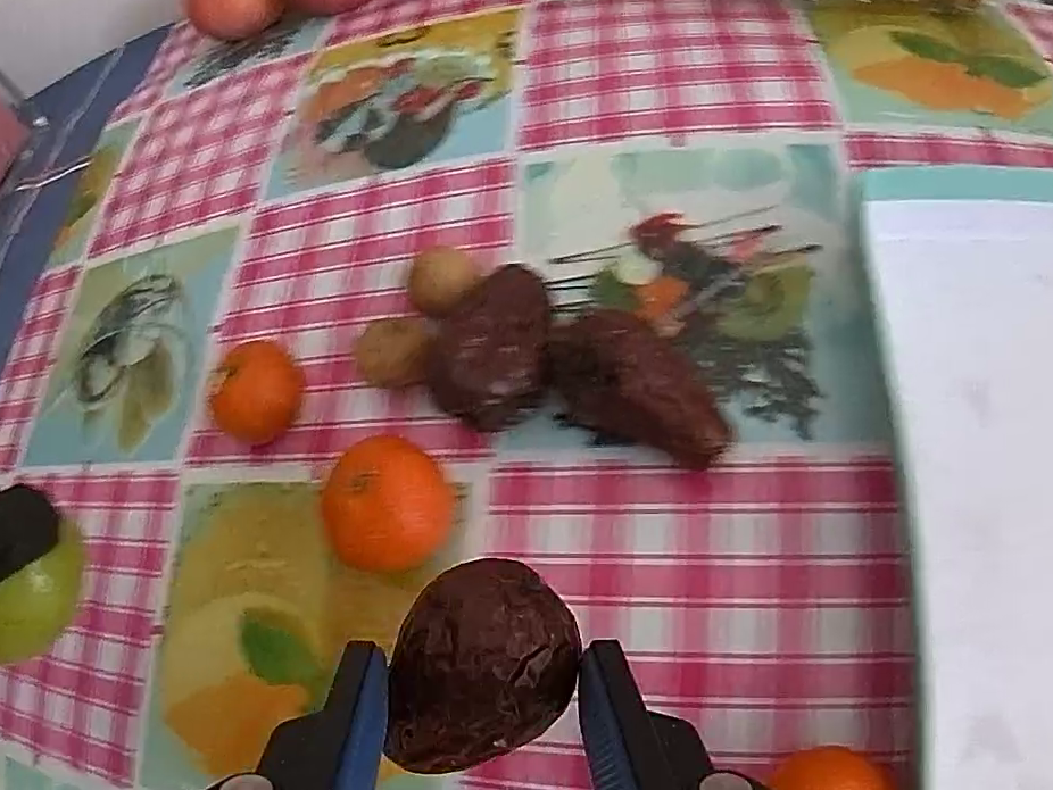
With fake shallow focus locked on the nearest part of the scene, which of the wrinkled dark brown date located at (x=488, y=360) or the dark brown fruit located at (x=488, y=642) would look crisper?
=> the dark brown fruit
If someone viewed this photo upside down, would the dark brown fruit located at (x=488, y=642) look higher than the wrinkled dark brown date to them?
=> yes
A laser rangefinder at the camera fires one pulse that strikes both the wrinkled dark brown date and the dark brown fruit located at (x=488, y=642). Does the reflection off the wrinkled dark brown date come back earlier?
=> no
